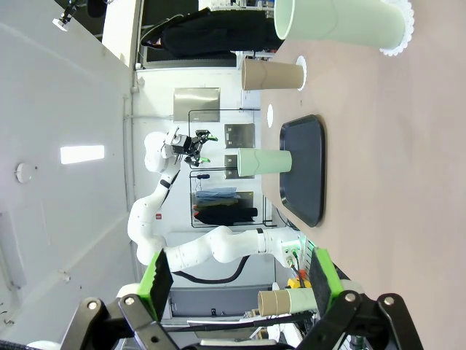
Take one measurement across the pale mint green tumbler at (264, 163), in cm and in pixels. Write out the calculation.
Real span ~ 7.1 cm
Edge pixels: (264, 149), (264, 173)
Span in the image = 173 - 149 = 24 px
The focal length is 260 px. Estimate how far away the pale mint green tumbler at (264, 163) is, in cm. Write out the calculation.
Distance = focal length * real span / span in the image = 260 * 7.1 / 24 = 76.9 cm
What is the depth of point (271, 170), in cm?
78.6
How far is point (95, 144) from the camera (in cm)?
289.9
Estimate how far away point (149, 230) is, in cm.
109.1
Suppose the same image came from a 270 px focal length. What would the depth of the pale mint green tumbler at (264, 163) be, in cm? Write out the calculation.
Distance = focal length * real span / span in the image = 270 * 7.1 / 24 = 79.9 cm
